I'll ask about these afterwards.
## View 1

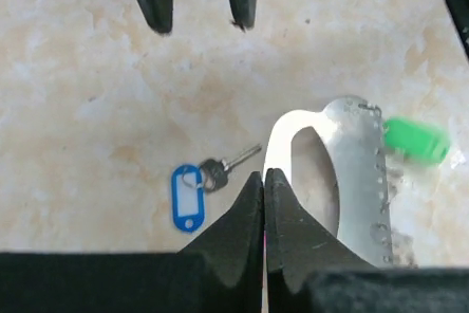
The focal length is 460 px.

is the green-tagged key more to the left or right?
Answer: right
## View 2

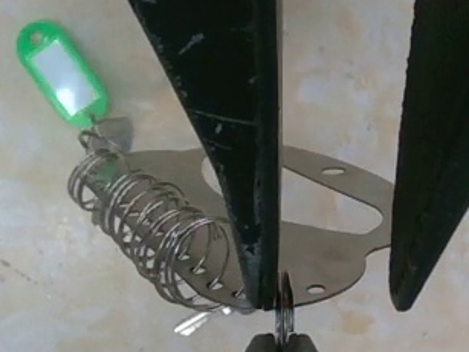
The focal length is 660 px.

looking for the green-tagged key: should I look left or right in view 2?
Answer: left
